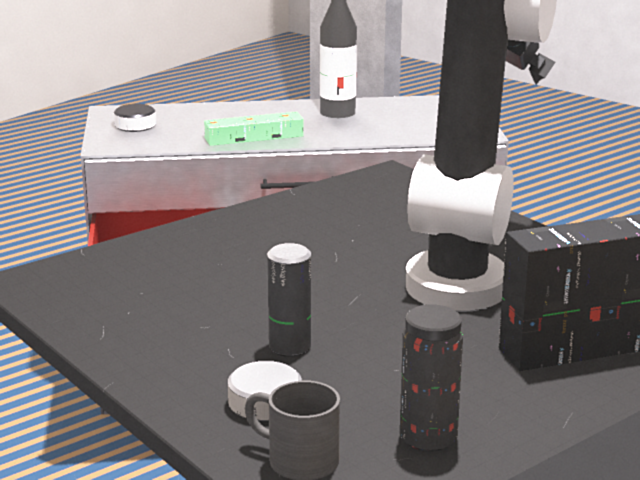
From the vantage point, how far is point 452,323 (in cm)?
135.1

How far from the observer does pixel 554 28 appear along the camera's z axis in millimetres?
4737

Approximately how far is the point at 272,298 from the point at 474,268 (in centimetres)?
30.3

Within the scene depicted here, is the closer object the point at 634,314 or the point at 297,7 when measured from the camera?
the point at 634,314

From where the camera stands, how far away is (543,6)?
161.7 centimetres

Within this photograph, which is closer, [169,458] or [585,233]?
[169,458]

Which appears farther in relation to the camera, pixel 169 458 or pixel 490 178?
pixel 490 178

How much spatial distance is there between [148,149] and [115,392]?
3.497 feet

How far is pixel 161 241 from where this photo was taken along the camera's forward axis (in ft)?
6.275

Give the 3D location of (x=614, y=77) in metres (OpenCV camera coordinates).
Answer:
(1.065, -0.588, 4.646)

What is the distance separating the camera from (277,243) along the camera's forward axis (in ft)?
6.257

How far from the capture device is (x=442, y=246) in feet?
5.597

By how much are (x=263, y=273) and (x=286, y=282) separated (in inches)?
10.52

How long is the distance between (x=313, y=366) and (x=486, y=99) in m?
0.405

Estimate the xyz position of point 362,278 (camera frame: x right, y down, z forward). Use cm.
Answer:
(6.0, 5.4, 179.9)

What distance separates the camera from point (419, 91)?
4.782 meters

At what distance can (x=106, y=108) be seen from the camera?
2747 millimetres
